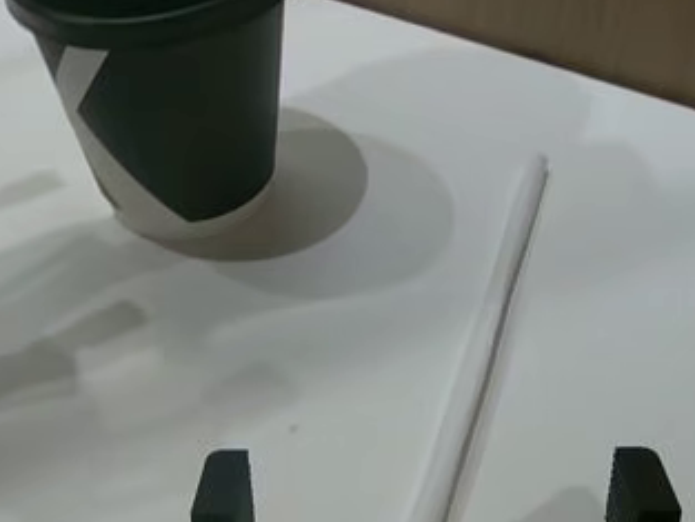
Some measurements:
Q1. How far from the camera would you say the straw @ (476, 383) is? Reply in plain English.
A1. Its depth is about 10.7 inches.

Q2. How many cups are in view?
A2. One

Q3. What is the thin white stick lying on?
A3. A white surface

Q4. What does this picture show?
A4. A dark green and white cup with a dark lid and a thin white straw-like stick rest on a white surface, with two dark gripper tips at the bottom edge.

